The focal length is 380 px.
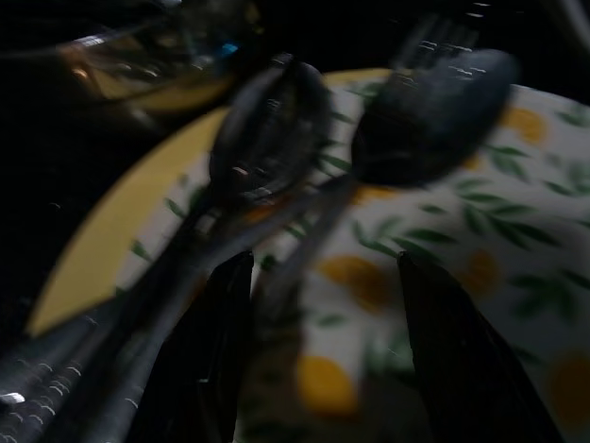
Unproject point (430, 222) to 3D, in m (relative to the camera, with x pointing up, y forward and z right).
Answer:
(-0.001, 0.132, 0.048)

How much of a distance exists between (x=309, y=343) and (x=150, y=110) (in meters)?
0.125

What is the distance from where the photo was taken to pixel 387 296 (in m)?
0.121

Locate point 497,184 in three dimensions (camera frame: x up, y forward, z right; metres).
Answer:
(0.013, 0.136, 0.075)

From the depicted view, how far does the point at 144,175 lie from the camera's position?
159mm

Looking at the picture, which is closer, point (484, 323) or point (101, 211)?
point (484, 323)

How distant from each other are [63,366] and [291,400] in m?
0.067

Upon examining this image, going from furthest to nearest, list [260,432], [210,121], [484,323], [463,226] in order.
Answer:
[210,121] > [463,226] > [260,432] > [484,323]

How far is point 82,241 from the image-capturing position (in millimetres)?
144

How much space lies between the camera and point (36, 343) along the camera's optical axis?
4.47 inches

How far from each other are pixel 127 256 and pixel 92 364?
0.140ft

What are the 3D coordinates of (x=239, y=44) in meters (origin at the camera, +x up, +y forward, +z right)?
(0.078, 0.164, -0.024)

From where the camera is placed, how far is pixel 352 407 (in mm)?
105

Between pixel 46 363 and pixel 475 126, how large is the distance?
0.163m

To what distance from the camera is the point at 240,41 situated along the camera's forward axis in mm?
164

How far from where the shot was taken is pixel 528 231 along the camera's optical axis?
0.406ft

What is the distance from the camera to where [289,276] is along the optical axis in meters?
0.128

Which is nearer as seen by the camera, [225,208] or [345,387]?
[345,387]

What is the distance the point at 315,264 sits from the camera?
13.0 cm

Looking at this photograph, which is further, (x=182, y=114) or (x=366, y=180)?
(x=182, y=114)

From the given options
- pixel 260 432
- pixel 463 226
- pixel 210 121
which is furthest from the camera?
pixel 210 121

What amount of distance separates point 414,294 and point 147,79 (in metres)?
0.135

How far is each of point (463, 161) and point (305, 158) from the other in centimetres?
5.9
